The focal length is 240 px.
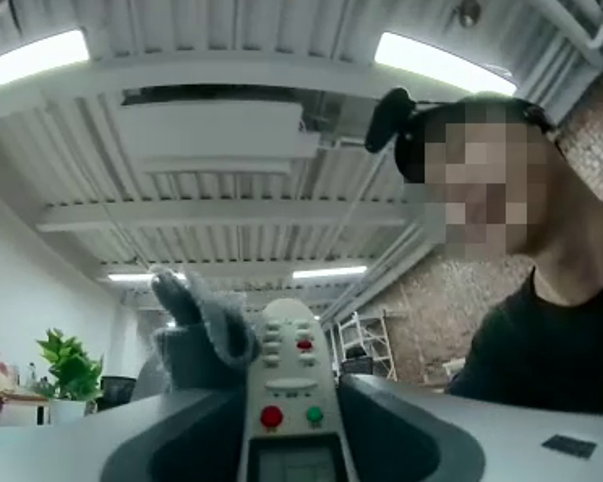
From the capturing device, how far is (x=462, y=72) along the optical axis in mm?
1486

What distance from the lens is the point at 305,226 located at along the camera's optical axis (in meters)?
4.32

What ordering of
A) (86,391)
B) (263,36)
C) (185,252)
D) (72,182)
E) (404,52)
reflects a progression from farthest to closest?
(185,252)
(72,182)
(263,36)
(404,52)
(86,391)

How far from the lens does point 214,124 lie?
206.0cm

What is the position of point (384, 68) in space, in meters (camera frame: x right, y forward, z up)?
(0.769, 1.946, 1.580)

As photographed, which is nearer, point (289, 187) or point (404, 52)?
point (404, 52)

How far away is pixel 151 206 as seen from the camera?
10.117 ft

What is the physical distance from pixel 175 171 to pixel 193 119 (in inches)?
28.36

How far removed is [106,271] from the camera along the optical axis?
4.14m

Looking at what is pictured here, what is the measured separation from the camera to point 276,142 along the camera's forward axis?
2319mm

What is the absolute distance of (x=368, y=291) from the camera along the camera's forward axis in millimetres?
6111

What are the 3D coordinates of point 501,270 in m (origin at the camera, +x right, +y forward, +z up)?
(2.810, 2.889, -0.381)

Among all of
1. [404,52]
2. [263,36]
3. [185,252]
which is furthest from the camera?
[185,252]

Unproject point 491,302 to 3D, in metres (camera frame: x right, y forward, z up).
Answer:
(2.801, 3.024, -0.874)

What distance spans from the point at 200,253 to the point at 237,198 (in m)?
1.75

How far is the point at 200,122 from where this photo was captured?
6.638 feet

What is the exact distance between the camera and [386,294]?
5793 mm

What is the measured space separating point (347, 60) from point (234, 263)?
4093 mm

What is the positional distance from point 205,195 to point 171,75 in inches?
71.67

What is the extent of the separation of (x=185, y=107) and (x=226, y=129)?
16.18 inches

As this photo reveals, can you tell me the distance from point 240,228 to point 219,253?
98.4 centimetres

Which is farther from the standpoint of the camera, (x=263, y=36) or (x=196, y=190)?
(x=196, y=190)

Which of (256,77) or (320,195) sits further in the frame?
(320,195)
